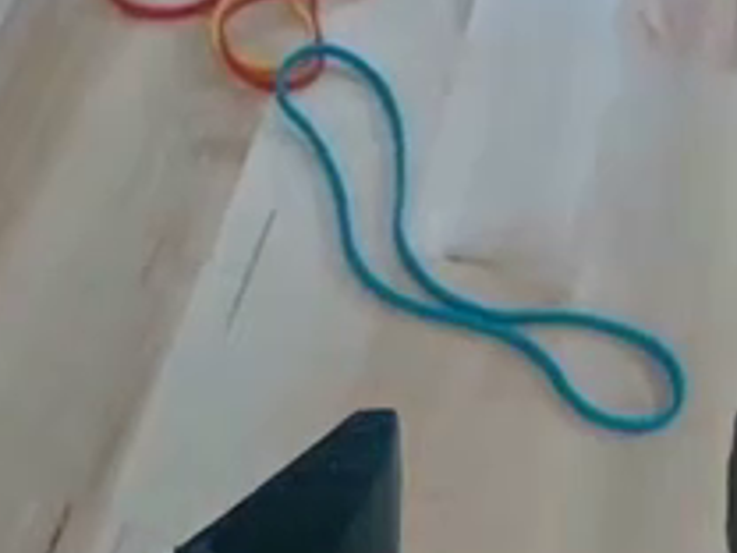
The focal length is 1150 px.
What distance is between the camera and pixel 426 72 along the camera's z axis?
1.070 ft

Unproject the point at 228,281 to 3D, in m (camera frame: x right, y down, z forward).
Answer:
(-0.033, 0.001, 0.282)

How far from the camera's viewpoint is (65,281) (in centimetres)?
27.8

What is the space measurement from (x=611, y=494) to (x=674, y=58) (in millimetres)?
145

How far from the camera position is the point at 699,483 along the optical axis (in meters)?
0.262

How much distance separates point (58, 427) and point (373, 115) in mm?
118

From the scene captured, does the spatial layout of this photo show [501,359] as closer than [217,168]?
Yes

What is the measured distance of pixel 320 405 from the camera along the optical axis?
10.45 inches

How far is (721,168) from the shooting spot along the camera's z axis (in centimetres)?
31.7

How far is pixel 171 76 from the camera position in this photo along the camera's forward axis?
1.040ft

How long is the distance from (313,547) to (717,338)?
227 mm

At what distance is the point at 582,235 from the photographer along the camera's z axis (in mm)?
299

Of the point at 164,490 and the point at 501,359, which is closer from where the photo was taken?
the point at 164,490

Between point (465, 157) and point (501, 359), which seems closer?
point (501, 359)

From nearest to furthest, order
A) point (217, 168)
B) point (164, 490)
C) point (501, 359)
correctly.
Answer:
point (164, 490)
point (501, 359)
point (217, 168)

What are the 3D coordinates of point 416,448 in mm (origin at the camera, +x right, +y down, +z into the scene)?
(11, 39, 261)

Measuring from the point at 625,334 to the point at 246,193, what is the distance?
0.102 metres

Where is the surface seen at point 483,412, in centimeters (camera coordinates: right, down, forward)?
(2.7, 3.2, 26.8)

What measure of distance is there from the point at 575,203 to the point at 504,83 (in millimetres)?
45

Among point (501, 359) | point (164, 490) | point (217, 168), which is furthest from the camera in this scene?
point (217, 168)

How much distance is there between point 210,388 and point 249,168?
6.4 cm

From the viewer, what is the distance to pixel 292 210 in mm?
295

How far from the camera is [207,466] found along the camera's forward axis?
255mm
